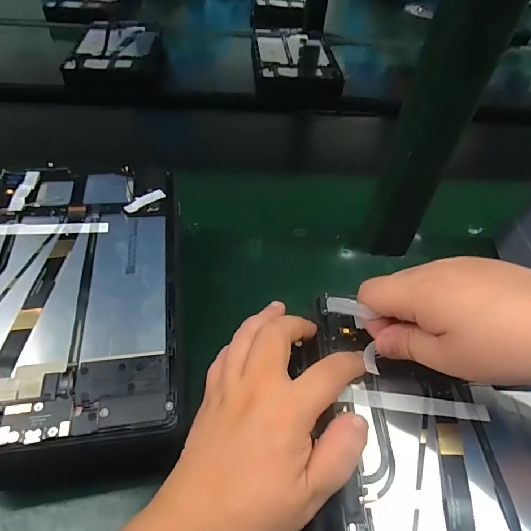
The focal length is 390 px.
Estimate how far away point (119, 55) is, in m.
0.693
